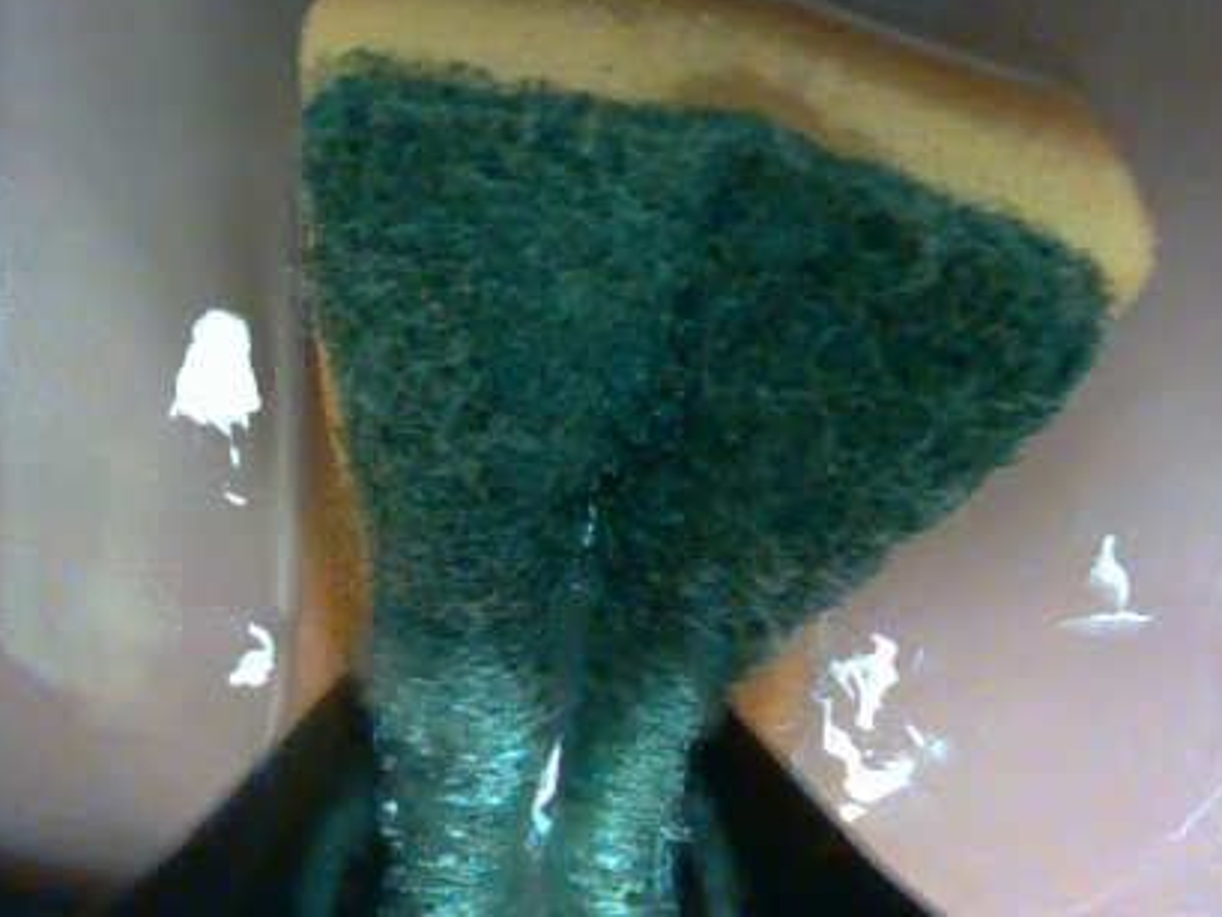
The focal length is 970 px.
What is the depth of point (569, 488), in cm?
7.2
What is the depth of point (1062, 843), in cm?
11.0
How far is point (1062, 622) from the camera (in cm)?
9.5
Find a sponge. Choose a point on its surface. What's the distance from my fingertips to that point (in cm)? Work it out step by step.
Where the fingertips would meet: at (514, 724), depth ~ 9.5 cm
Sponge: at (700, 347), depth ~ 6.8 cm
Forward = object depth - fingertip depth = 6.8 - 9.5 = -2.7 cm
Right of the fingertips ~ 1.3 cm
Down from the fingertips ~ -3.6 cm
Total distance = sqrt(forward**2 + right**2 + down**2) = sqrt((-2.7)**2 + 1.3**2 + (-3.6)**2) = 4.7 cm
